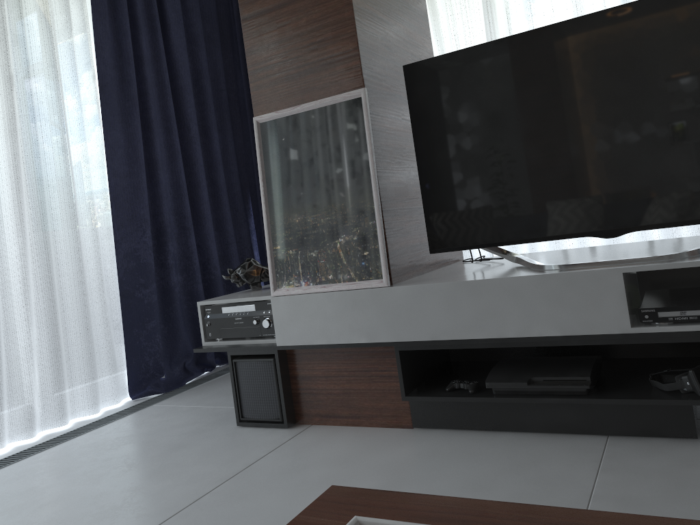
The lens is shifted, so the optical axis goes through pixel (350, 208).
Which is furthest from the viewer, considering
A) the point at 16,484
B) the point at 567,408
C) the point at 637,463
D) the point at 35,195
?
the point at 35,195

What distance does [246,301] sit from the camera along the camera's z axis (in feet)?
7.99

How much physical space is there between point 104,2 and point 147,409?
84.7 inches

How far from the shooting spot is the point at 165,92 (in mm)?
3561

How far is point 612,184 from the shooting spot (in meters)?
1.90

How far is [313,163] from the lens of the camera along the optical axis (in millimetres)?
2238

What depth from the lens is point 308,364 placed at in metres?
2.30

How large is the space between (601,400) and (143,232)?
244cm

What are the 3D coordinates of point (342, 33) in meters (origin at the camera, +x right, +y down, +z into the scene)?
(-0.03, -0.63, 2.18)

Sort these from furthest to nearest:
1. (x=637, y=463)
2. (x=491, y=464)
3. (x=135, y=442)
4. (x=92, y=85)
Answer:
(x=92, y=85) → (x=135, y=442) → (x=491, y=464) → (x=637, y=463)

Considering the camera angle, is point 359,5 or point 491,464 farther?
point 359,5

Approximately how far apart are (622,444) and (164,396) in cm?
224

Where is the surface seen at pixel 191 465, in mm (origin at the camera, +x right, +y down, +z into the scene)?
(-536, 871, 2045)

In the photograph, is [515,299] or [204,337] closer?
[515,299]

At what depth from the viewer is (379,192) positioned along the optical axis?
2.11 m

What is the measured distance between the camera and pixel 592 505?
1412mm

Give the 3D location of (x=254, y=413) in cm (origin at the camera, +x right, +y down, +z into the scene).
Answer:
(-37, 81, 237)

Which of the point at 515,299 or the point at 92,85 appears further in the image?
the point at 92,85

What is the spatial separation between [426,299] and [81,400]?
1.87 meters

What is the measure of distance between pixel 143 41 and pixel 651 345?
3000 millimetres

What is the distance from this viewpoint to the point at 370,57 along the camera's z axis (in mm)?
2222

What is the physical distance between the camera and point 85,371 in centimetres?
289

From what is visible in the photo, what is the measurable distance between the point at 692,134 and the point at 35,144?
107 inches
